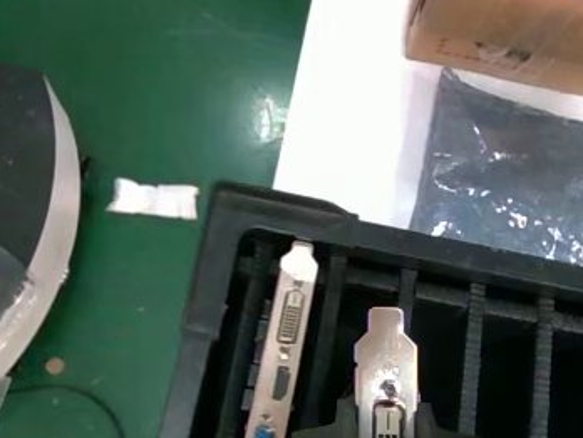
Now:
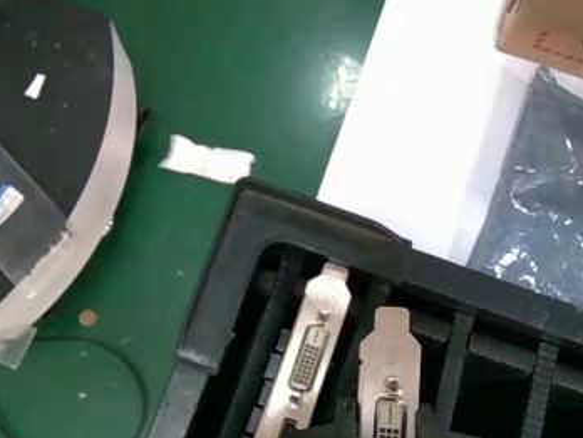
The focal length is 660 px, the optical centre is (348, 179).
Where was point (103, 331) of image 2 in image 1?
[72, 376]
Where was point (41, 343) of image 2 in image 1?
[14, 394]
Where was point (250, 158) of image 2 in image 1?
[194, 191]
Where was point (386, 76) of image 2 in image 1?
[315, 92]
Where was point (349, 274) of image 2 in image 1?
[313, 247]
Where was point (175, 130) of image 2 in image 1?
[117, 173]
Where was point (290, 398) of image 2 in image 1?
[280, 349]
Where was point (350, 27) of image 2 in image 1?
[272, 57]
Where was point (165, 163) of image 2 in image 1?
[112, 206]
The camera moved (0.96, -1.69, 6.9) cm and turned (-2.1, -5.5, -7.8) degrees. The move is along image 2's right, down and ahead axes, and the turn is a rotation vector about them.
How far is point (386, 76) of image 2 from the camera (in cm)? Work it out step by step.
Same point in image 1: (315, 92)
Lens distortion: small
With the camera's turn undone = (315, 92) rotated by (2.1, 5.5, 7.8) degrees = (392, 68)
Shift in y = 68 - 76 = -8 px, too small to triangulate
Depth ≈ 45.7 cm
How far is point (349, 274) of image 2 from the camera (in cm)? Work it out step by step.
Same point in image 1: (313, 247)
Lens distortion: small
With the camera's turn undone = (313, 247) rotated by (2.1, 5.5, 7.8) degrees = (369, 222)
Shift in y = 222 - 274 = -52 px
Pixels from centre = 222 - 179 = 43 px
Depth = (focal length · move down - pixels from centre · move ahead) / shift = (660 · (-1.69) - 43 · 6.9) / (-52) = (-1115.4 - 296.7) / (-52) = -1412.1 / (-52) = 27.2 cm
